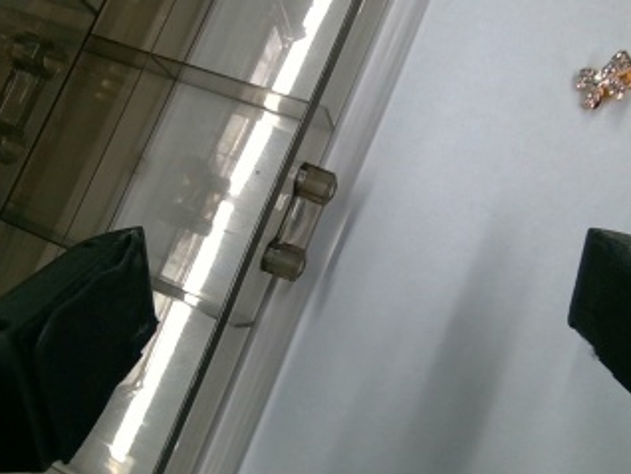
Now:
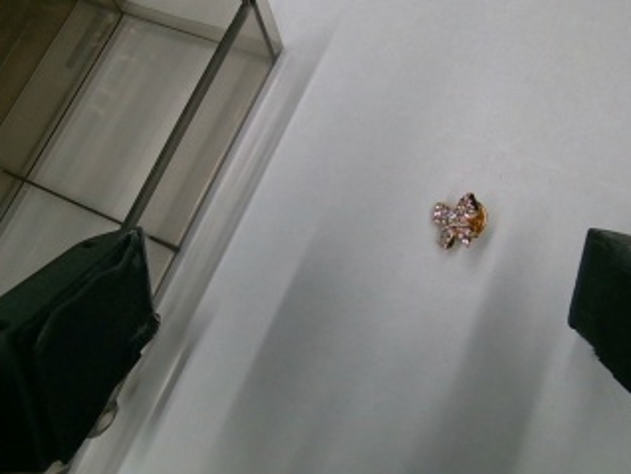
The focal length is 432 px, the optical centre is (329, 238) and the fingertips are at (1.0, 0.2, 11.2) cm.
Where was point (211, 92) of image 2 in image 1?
out of view
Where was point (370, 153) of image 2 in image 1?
[508, 31]
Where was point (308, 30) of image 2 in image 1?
out of view
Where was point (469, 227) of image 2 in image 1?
[621, 82]
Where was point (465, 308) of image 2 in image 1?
[610, 161]
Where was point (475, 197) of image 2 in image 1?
[627, 53]
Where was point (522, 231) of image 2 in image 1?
out of view
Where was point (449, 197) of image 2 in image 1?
[591, 63]
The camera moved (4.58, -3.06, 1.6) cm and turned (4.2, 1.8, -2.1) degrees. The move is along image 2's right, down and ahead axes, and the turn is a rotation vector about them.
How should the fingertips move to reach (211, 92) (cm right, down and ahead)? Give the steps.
In image 1: out of view, so can't triangulate
Estimated depth ~ 13.9 cm
Right of the camera = (x - centre x) * depth / focal length = (211 - 329) * 13.9 / 432 = -3.8 cm
Down from the camera = (y - centre y) * depth / focal length = (92 - 238) * 13.9 / 432 = -4.7 cm
Offset = (right, down, depth) - fingertips = (-3.8, -4.7, 13.9) - (1.0, 0.2, 11.2) = (-4.8, -4.9, 2.7) cm
Between the fingers? no
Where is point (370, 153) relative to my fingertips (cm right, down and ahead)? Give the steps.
In image 1: (508, 31)
Lens distortion: small
Corrected for the turn = (508, 31) rotated by (-4.2, -1.8, 2.1) degrees = (494, 77)
Shift in x = 494 - 370 = 124 px
Pixels from centre = 494 - 329 = 165 px
Depth = (focal length * move right - pixels from centre * move ahead) / shift = (432 * 4.58 - 165 * 1.6) / 124 = (1978.56 - 264) / 124 = 1714.56 / 124 = 13.8 cm
Right of the camera = (x - centre x) * depth / focal length = (370 - 329) * 13.8 / 432 = 1.3 cm
Down from the camera = (y - centre y) * depth / focal length = (153 - 238) * 13.8 / 432 = -2.7 cm
Offset = (right, down, depth) - fingertips = (1.3, -2.7, 13.8) - (1.0, 0.2, 11.2) = (0.3, -2.9, 2.6) cm
Between the fingers? no
